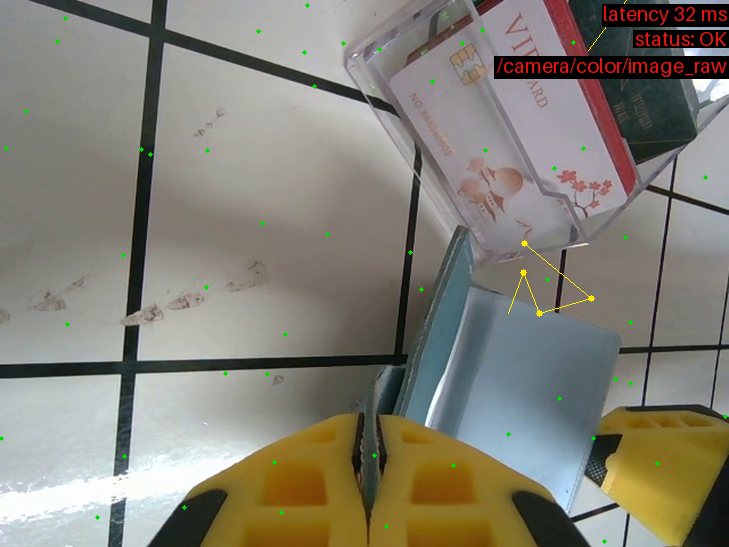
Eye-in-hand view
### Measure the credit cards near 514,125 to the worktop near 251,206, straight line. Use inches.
4 inches

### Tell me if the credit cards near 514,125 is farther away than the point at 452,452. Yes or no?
yes

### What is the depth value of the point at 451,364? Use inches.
7 inches

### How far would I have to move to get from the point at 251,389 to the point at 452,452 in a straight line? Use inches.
4 inches

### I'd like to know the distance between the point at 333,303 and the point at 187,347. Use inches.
2 inches

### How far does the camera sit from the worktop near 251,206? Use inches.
6 inches

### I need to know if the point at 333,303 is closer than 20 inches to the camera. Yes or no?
yes

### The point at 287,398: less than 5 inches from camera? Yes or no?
no

